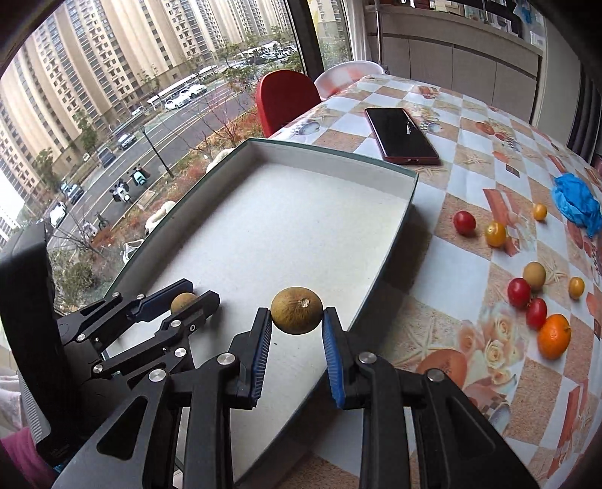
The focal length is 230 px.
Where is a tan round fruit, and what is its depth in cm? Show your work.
Location: (295, 308)
Endpoints: (270, 310), (323, 310)
Span in the image = 323 - 270 = 53 px
Real span ≈ 2.6 cm
Depth = focal length · real span / span in the image = 230 · 2.6 / 53 = 11.3 cm
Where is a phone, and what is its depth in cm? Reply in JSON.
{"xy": [402, 143], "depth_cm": 25.4}
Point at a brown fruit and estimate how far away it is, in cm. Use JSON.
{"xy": [180, 302], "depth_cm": 16.3}
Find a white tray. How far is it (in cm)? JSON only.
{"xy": [283, 214], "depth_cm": 22.7}
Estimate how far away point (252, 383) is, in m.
0.07
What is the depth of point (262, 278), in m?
0.19
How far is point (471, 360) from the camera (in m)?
0.12
